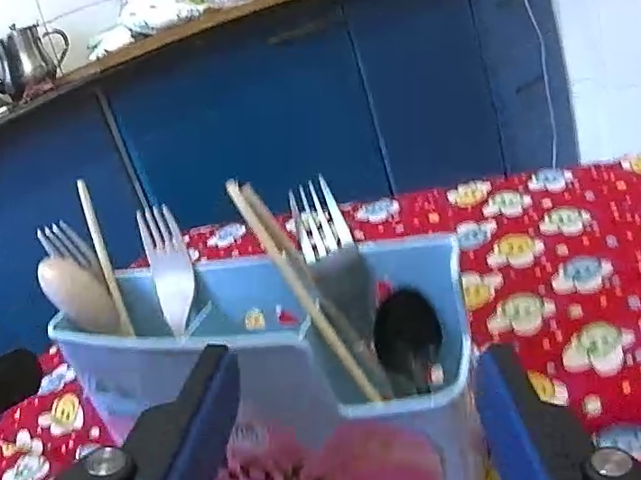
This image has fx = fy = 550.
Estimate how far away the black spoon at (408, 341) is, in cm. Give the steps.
Physical size ≈ 3.1 cm
Opposite edges: (373, 341), (443, 341)
Size in pixels = 443 - 373 = 70 px
Distance = focal length · physical size / size in pixels = 550 · 3.1 / 70 = 24.4 cm
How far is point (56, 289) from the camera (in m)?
0.248
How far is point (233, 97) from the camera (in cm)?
85.6
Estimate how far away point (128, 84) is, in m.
0.740
